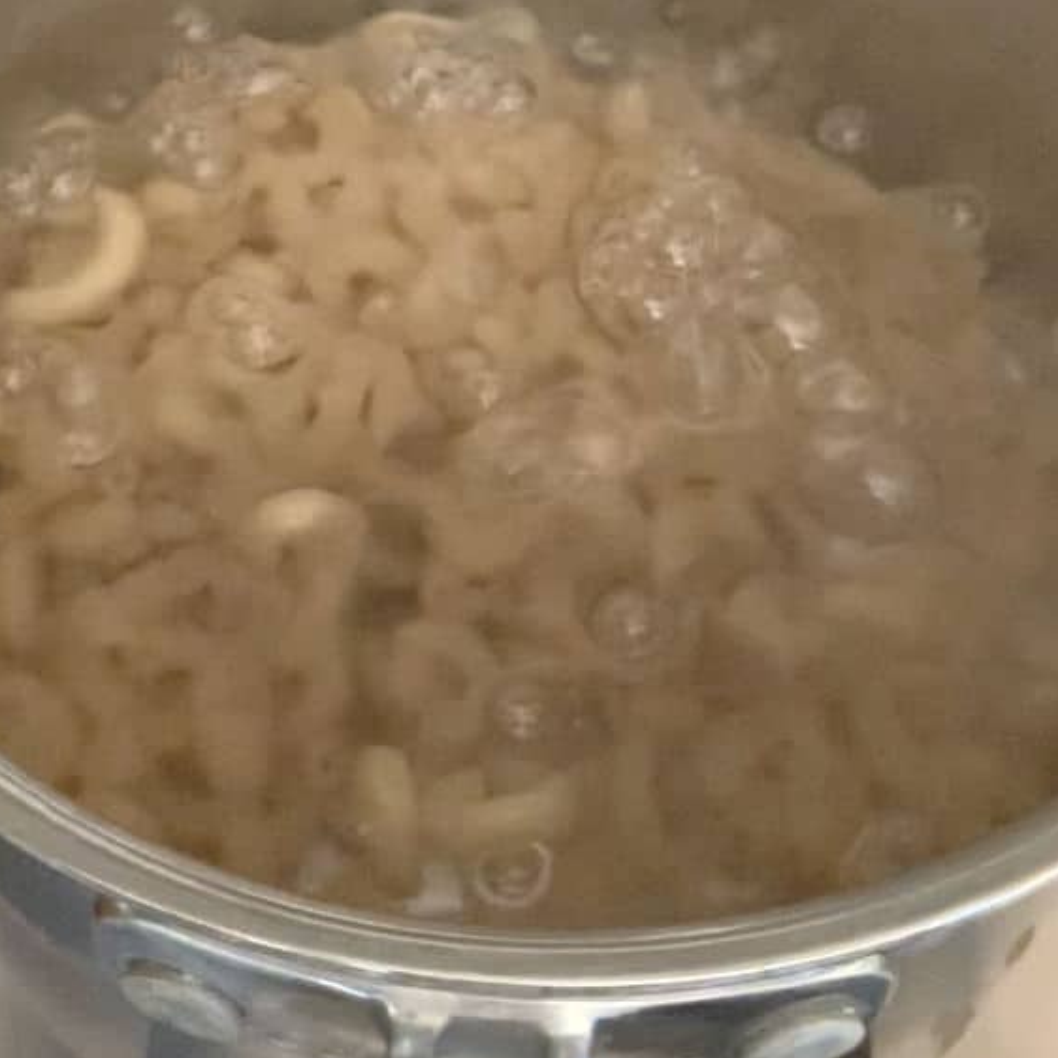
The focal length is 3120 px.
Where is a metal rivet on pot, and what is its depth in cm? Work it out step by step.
Pixel: (179, 1002)
Edges: (119, 972), (241, 1028)
Span in the image = sqrt((241 - 119)^2 + (1028 - 972)^2) = 134 px
Physical span: about 1.7 cm
Distance = focal length * physical span / span in the image = 3120 * 1.7 / 134 = 39.6 cm
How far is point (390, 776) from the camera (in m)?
0.463
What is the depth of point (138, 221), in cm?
52.4
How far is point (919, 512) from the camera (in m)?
0.505
